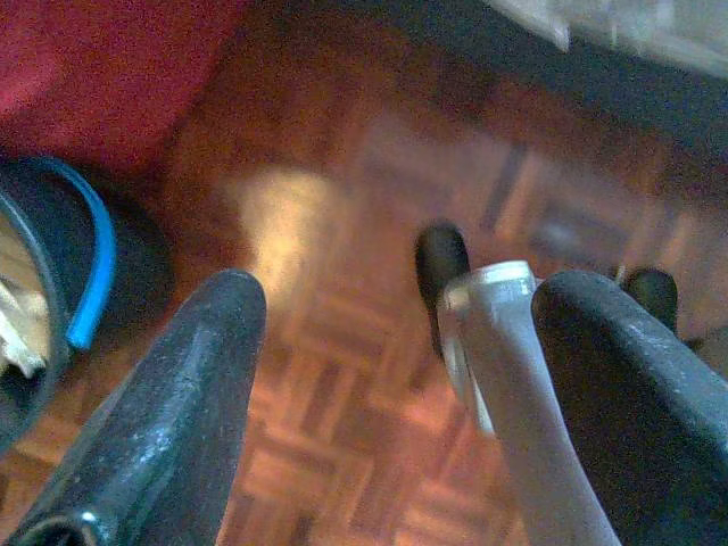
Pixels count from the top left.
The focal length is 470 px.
Q1. Let me know the depth of the parquet floor at (x=341, y=377).
(A) 135.0 cm (B) 67.1 cm
A1. (B)

Q2. Is the separation between the spot at (x=14, y=267) and the camera under 90 cm?
(A) Yes (B) No
A2. (A)

Q3. What's the distance from my viewpoint to the spot at (x=647, y=349)?
(A) 3.9 cm (B) 6.8 cm (C) 11.9 cm (D) 20.8 cm
A3. (B)

Q4. Is it the case that the spot at (x=181, y=147) lies farther from the camera than the spot at (x=213, y=443)?
(A) No (B) Yes
A4. (B)

Q5. Distance of the spot at (x=299, y=104) from camera < 30 cm?
(A) No (B) Yes
A5. (A)

Q6. Which one is closer to the lens, the spot at (x=595, y=233) or the spot at (x=38, y=262), in this image?
(A) the spot at (x=595, y=233) (B) the spot at (x=38, y=262)
A6. (B)

